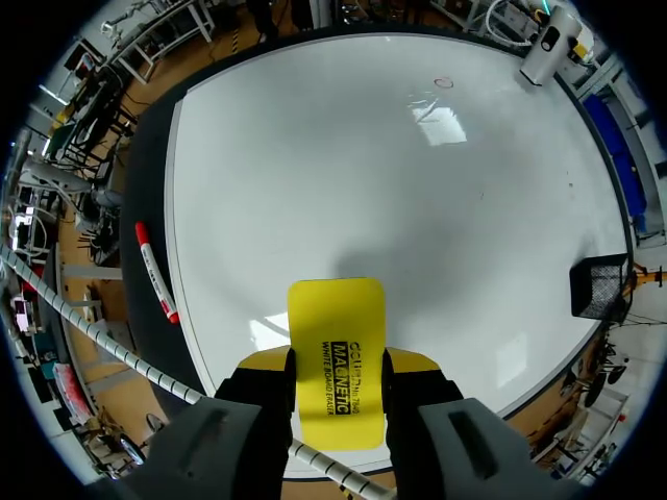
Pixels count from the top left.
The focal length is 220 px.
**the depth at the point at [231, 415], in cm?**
It's roughly 4.8 centimeters from the lens.

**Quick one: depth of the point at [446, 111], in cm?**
It's about 19.6 centimeters away.

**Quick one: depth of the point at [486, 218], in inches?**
I'd estimate 7.2 inches.

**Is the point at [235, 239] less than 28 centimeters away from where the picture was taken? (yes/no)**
Yes.

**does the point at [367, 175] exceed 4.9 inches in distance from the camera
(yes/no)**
Yes.

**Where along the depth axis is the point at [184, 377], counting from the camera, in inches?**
About 7.2 inches.

